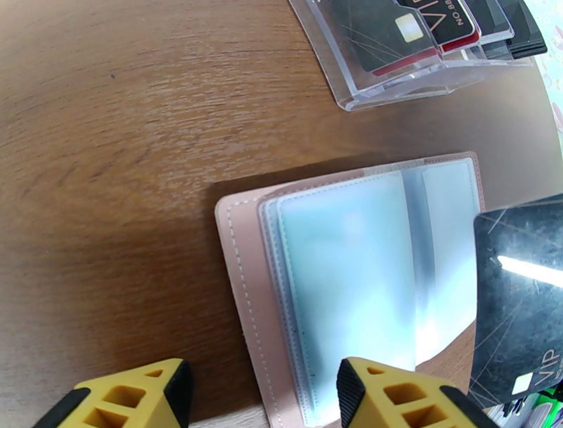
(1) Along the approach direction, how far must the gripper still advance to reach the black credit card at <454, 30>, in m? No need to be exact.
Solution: 0.03m.
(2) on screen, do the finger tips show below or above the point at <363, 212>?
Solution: Below.
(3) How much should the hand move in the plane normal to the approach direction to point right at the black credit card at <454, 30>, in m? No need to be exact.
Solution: Right: 0.06m, up: 0.11m.
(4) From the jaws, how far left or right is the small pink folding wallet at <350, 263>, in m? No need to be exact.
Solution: Right: 0.03m.
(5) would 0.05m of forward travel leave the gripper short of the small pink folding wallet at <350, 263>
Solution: No.
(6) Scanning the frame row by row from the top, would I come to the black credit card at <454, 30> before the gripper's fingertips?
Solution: Yes.
